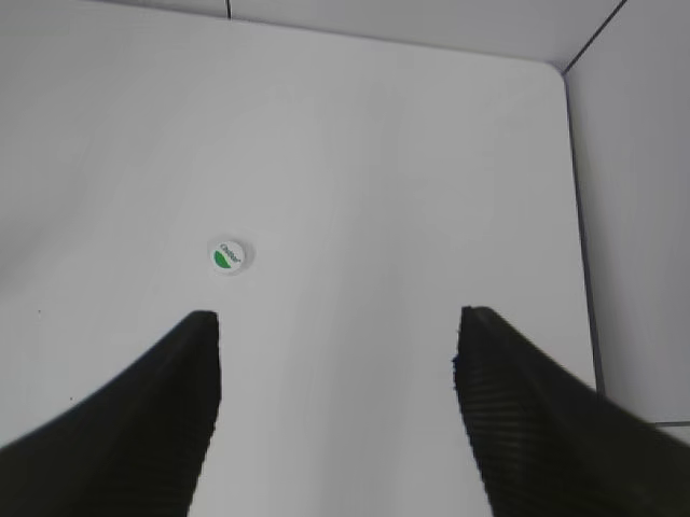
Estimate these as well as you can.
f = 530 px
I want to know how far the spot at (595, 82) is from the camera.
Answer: 22.4 inches.
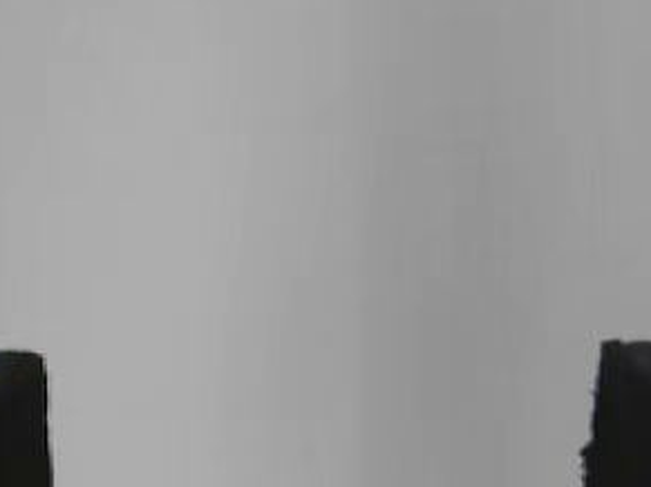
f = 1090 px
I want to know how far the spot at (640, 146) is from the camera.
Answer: 17.1 inches.
